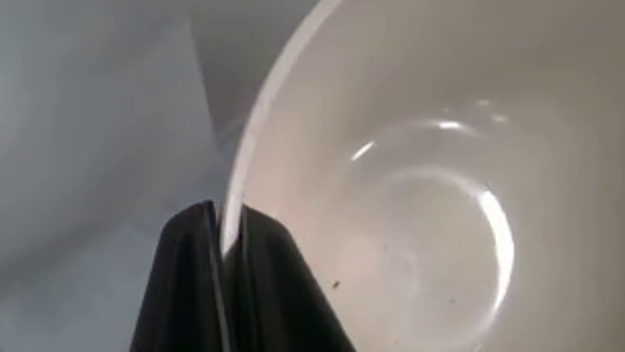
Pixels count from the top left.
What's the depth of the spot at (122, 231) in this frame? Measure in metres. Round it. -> About 0.65 m from the camera.
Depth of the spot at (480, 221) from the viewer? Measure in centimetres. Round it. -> Depth: 19 cm.
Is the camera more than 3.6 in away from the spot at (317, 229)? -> Yep
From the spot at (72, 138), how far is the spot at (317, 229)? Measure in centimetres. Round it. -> I get 23 cm.
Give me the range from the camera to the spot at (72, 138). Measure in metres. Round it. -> Close to 0.36 m.
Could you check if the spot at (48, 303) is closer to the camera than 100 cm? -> Yep
